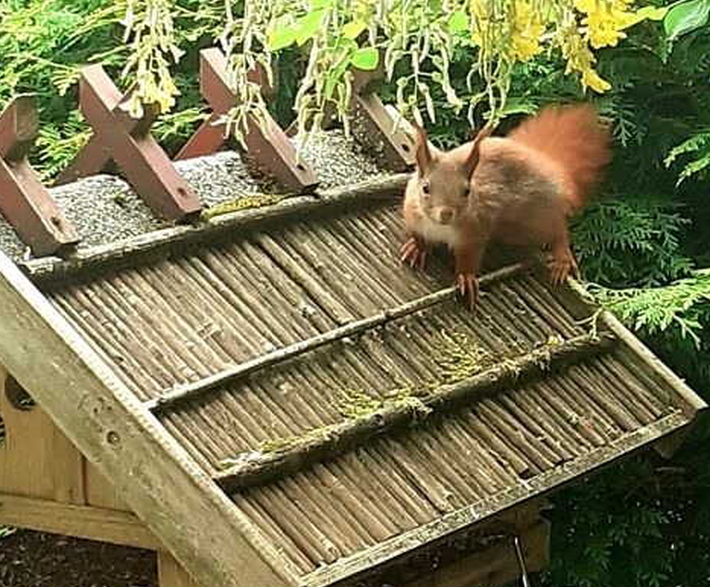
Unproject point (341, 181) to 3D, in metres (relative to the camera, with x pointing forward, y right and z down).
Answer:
(1.64, -0.01, -0.12)

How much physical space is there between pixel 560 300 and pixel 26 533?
1.98 ft

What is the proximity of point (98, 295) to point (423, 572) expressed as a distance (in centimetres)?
45

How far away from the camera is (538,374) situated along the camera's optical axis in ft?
4.99

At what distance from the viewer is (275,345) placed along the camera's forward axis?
135 centimetres

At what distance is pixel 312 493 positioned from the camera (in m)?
1.25

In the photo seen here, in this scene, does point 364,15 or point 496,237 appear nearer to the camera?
point 364,15

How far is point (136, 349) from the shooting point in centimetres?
127

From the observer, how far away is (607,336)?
1.62 meters

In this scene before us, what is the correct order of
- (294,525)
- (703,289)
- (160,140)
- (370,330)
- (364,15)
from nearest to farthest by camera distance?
(364,15) < (294,525) < (370,330) < (703,289) < (160,140)

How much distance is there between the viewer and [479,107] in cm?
221

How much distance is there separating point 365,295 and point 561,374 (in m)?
0.22

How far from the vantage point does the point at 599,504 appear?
6.84 ft

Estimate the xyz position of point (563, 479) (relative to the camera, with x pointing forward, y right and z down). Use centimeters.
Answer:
(142, 19, 17)

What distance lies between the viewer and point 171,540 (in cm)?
119

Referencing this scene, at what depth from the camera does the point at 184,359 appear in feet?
4.23

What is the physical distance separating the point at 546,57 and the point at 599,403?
0.67 metres

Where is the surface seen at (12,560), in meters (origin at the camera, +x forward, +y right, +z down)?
(1.56, -0.34, 0.27)

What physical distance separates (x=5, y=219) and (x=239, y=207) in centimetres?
26

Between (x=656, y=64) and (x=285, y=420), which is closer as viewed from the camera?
(x=285, y=420)

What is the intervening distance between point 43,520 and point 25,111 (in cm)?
35

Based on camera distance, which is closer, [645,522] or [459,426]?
[459,426]

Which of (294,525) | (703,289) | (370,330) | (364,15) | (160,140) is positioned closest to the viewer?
(364,15)
